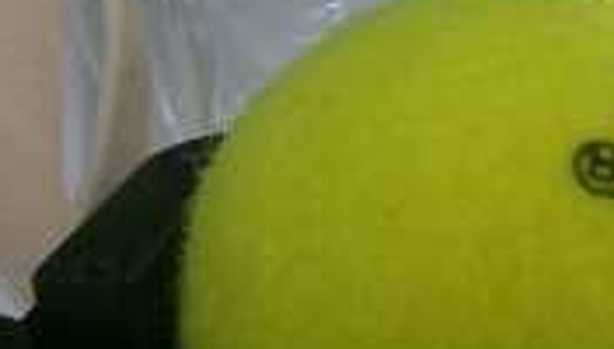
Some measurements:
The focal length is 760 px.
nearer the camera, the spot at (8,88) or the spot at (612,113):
spot at (612,113)
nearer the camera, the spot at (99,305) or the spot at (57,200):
spot at (99,305)
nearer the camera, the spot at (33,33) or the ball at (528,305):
ball at (528,305)
